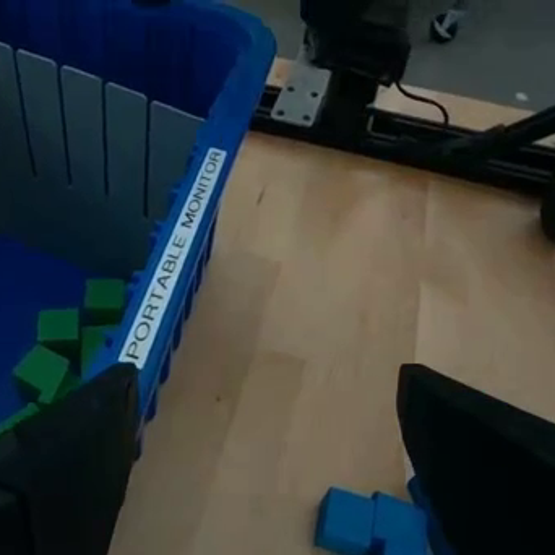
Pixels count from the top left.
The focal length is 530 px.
fingertips to the blue rectangular block near (343, 521) ... 2.4 in right, 7.3 in down, 6.3 in forward
the white label near (169, 268) vs the small green block near (57, 322) nearest fingers ... the white label
